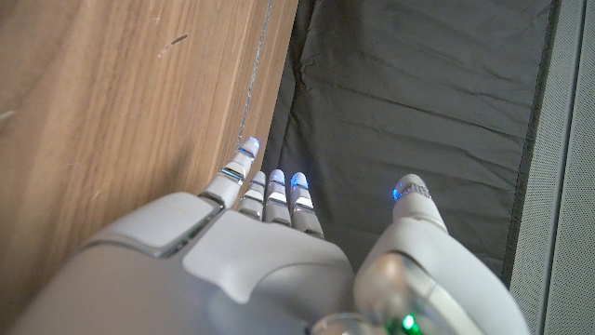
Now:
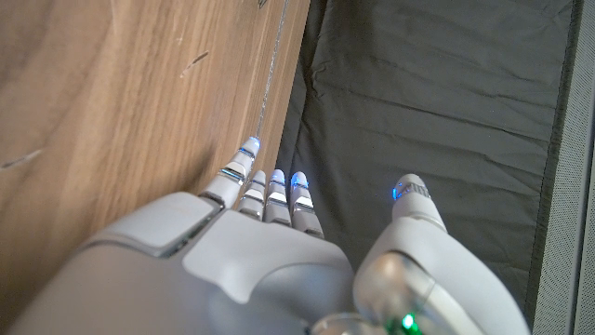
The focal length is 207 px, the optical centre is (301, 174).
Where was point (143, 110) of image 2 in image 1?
[119, 84]
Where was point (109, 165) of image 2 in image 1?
[84, 134]
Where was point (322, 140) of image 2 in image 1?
[310, 134]
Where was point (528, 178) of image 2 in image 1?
[505, 173]
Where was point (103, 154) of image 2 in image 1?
[78, 122]
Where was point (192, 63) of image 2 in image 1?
[171, 44]
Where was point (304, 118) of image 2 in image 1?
[293, 111]
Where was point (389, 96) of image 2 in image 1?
[376, 91]
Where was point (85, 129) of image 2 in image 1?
[59, 97]
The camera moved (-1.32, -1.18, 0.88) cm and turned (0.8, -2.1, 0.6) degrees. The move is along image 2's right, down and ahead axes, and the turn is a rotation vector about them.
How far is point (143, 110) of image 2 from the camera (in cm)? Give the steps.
Same point in image 1: (119, 84)
Lens distortion: small, but non-square pixels can throw off triangulation
Estimated depth ≈ 11.2 cm
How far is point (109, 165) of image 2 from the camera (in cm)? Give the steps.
Same point in image 1: (84, 134)
Lens distortion: small
With the camera's turn undone = (84, 134) rotated by (-0.8, 2.1, -0.6) degrees = (99, 141)
Parallax in y = 141 - 165 = -24 px
Pixels from centre = 141 - 174 = -33 px
Depth = (focal length * move down - pixels from centre * move ahead) / parallax = (207 * (-1.18) - (-33) * 0.88) / (-24) = (-244.26 - (-29.04)) / (-24) = -215.22 / (-24) = 9.0 cm
